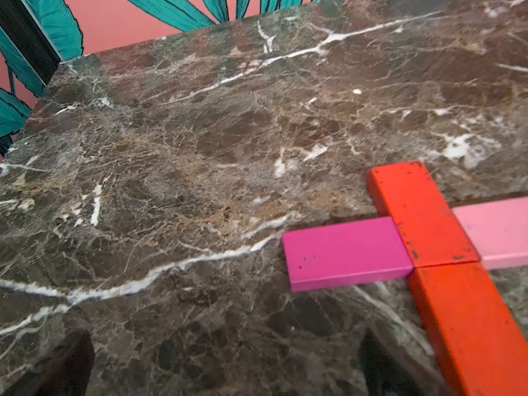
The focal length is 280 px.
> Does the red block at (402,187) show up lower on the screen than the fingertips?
no
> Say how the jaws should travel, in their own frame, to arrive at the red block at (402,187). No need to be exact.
right: 4 inches, up: 1 inch and forward: 3 inches
